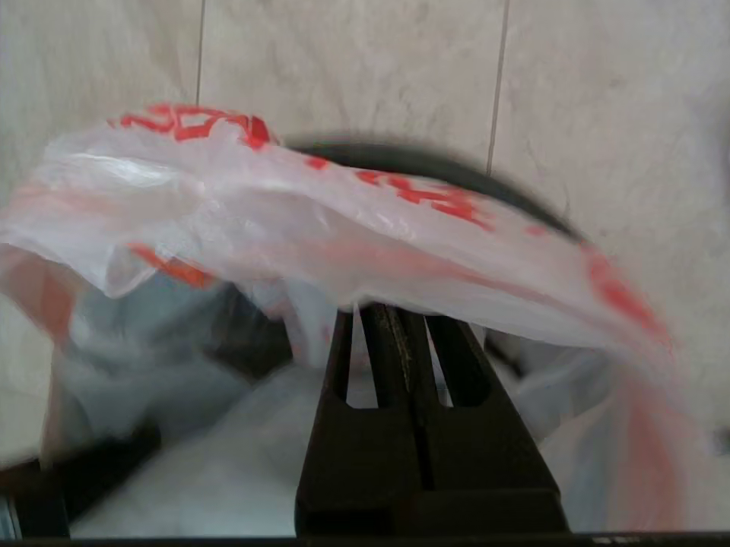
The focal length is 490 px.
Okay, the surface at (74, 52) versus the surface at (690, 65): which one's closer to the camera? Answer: surface at (690, 65)
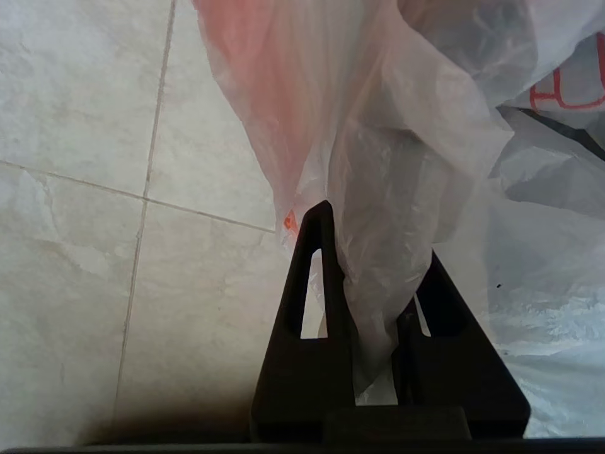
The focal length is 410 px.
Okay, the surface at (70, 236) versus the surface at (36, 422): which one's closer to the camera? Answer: surface at (70, 236)
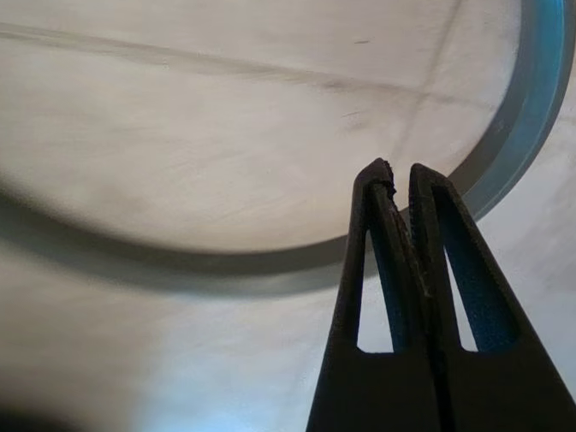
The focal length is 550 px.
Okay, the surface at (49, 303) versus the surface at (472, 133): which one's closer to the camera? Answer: surface at (472, 133)
